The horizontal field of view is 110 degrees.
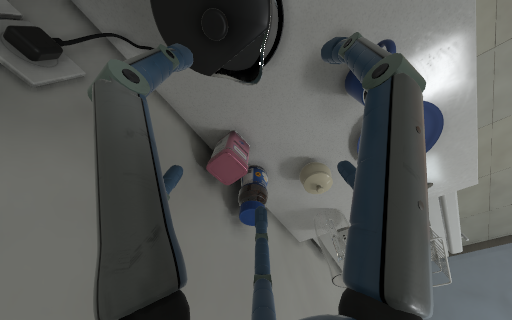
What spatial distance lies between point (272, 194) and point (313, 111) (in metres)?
0.30

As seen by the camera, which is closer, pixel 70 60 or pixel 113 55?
pixel 70 60

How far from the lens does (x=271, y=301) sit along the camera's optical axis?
11.7cm

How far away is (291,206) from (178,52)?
2.007 feet

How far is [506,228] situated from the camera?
2.08 meters

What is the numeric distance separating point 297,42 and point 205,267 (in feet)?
1.55

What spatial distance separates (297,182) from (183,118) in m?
0.39

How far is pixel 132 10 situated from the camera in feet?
1.15

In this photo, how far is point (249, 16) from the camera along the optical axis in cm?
17.4

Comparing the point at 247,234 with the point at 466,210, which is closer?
the point at 247,234

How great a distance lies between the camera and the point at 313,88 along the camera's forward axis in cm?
42.0

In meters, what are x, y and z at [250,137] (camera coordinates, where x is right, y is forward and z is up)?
(-0.015, 0.497, 0.062)

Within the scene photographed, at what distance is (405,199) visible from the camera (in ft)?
0.13

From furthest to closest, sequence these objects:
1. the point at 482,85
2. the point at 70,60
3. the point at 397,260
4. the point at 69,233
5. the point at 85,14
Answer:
the point at 482,85, the point at 85,14, the point at 70,60, the point at 69,233, the point at 397,260

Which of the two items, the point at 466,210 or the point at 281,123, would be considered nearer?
the point at 281,123

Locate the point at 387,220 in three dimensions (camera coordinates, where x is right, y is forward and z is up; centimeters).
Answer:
(2.8, 3.8, -1.3)

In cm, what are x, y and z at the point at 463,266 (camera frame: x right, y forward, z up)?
(251.2, 218.2, -128.9)

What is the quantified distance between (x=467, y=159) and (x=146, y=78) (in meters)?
0.79

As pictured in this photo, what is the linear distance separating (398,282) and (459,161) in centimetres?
74.4

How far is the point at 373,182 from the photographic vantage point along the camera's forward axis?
4.4cm

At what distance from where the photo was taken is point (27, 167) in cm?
19.5

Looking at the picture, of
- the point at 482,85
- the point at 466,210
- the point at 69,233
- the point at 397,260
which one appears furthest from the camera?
the point at 466,210

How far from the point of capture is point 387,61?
0.06 m
